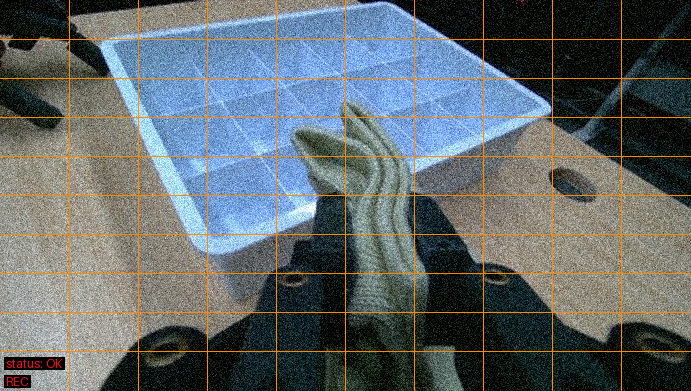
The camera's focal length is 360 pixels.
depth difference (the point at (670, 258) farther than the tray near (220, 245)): 5.6 inches
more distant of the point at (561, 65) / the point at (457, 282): the point at (561, 65)
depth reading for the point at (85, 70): 15.2 inches
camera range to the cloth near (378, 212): 3.6 inches
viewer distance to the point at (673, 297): 11.4 inches
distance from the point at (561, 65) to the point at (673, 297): 71.1 inches
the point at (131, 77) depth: 12.0 inches
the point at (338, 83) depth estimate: 13.7 inches
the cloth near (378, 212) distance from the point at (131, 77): 12.1 inches
